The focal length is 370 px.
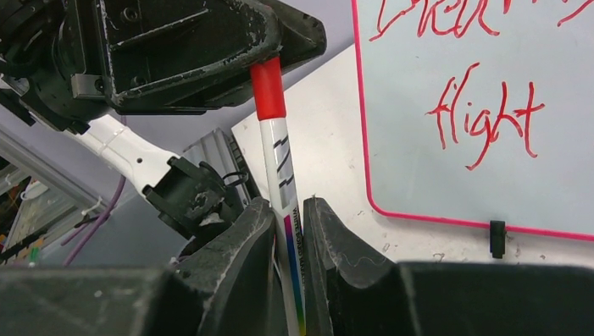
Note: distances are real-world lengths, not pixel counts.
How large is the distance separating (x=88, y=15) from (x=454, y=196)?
1.155 ft

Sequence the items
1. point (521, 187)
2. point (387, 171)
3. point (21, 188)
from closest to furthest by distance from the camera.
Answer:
point (521, 187), point (387, 171), point (21, 188)

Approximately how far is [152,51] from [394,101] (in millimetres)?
294

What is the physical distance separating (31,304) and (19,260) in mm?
981

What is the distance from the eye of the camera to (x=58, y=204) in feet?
2.832

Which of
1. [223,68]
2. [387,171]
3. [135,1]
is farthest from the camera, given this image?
[387,171]

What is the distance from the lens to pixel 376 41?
393 mm

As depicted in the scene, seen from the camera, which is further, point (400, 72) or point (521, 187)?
point (400, 72)

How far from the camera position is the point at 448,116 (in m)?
0.367

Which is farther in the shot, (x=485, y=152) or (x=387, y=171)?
(x=387, y=171)

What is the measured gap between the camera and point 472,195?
0.370m

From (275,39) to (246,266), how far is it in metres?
0.077

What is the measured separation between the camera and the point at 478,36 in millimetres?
334

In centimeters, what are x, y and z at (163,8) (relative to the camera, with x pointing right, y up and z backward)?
(-5.6, 6.7, -15.0)

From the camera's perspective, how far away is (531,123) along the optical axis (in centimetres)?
32.5

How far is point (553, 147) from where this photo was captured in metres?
0.320

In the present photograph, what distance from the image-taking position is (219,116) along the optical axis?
0.763 metres

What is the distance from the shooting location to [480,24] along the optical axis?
0.330 metres

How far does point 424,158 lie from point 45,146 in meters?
0.666

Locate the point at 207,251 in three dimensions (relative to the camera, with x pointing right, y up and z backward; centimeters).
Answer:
(-2.1, -2.0, -8.7)

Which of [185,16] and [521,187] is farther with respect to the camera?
[521,187]

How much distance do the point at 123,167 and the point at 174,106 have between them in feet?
1.062

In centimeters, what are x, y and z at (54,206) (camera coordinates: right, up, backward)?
(-57.4, -9.2, -86.5)
